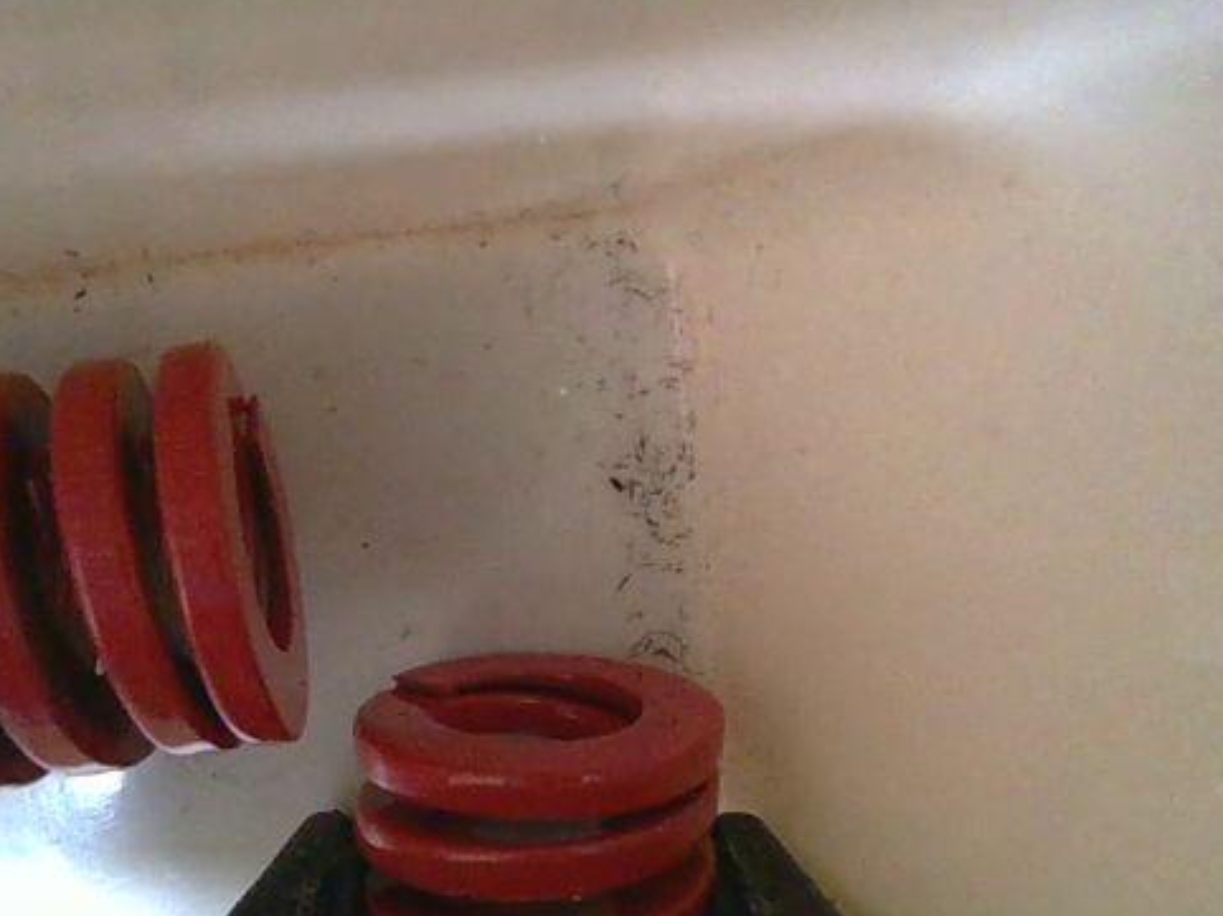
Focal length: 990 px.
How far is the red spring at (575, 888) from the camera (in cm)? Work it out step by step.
Actual size: about 2.6 cm
Opposite edges: (376, 888), (709, 888)
Size in the image = 709 - 376 = 333 px
Distance = focal length * actual size / size in the image = 990 * 2.6 / 333 = 7.7 cm
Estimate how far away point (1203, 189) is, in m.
0.10
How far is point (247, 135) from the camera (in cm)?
8.4
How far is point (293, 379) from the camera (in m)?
0.09
